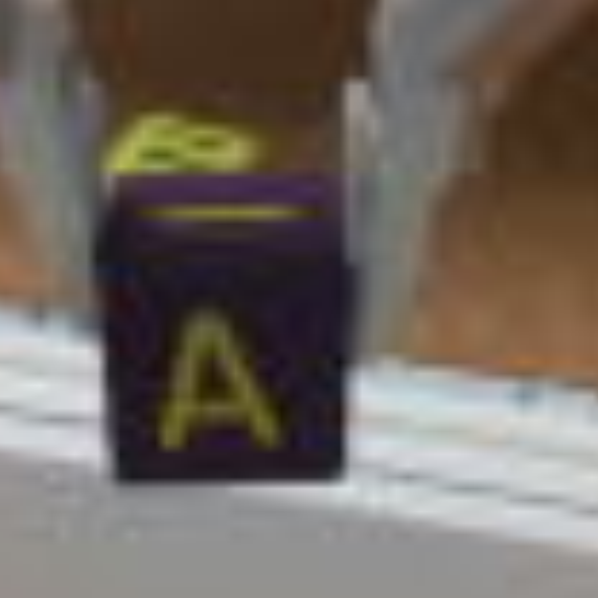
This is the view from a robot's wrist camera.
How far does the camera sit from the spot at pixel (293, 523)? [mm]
291 mm.
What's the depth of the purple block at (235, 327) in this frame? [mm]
203 mm.
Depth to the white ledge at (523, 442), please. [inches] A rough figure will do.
12 in.
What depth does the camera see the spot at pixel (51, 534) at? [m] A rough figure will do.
0.31 m.
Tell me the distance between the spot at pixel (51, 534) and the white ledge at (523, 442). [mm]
122 mm.
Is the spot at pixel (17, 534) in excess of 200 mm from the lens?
Yes.
